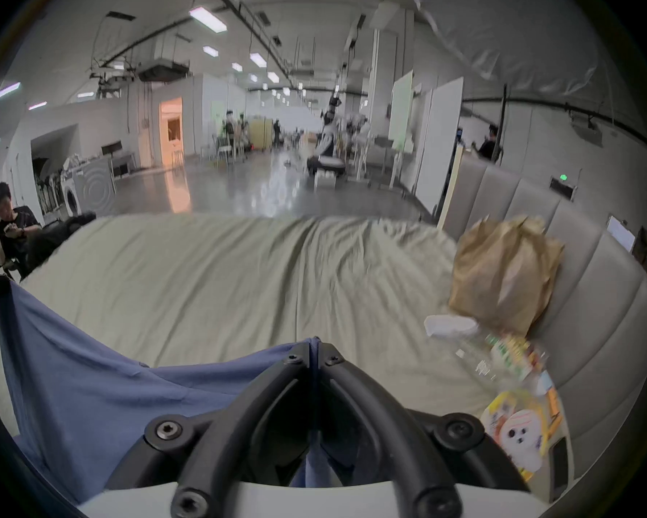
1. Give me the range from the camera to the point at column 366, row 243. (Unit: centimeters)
66.0 centimeters
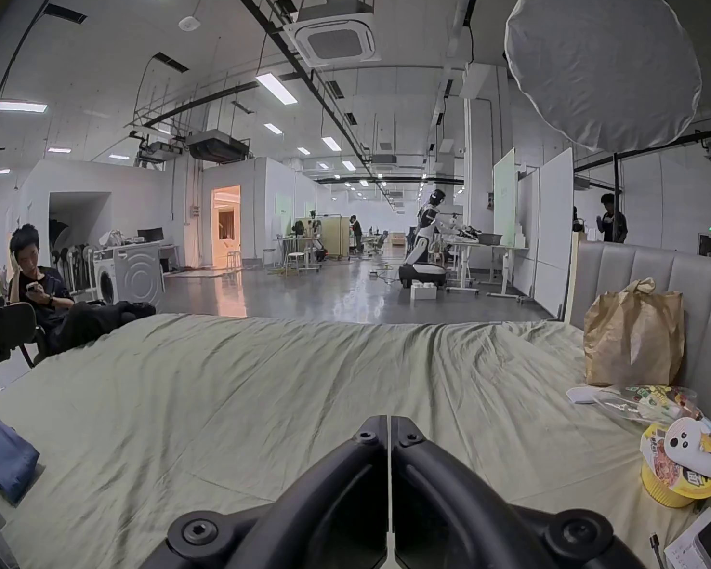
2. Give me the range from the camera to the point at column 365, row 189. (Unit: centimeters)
723.7 centimeters
